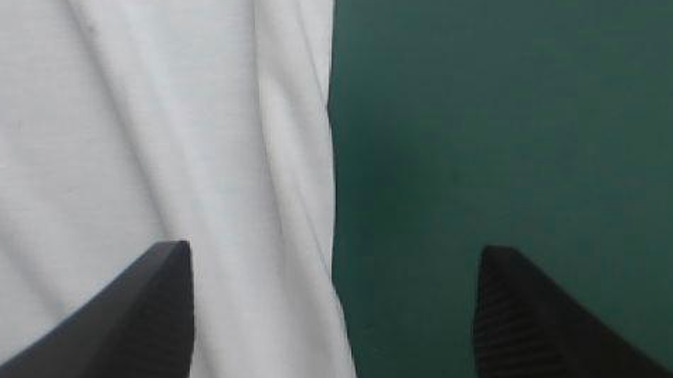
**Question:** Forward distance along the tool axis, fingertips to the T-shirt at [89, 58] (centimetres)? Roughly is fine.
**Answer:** 18 cm

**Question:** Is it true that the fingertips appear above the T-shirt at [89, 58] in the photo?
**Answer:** No

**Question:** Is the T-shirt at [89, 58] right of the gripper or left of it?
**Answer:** Left

